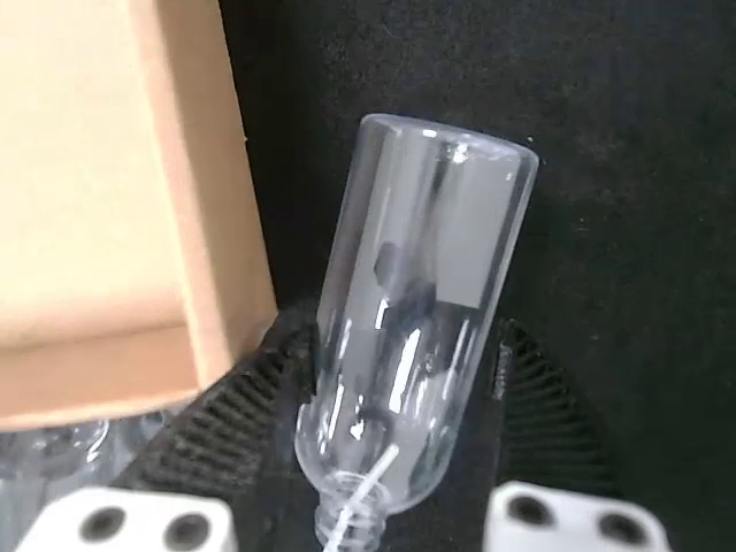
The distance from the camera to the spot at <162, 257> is 155mm.
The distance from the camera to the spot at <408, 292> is 130mm.
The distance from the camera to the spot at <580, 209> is 146mm.
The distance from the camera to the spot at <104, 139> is 150mm.
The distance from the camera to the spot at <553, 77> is 140mm.
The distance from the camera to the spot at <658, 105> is 141mm.
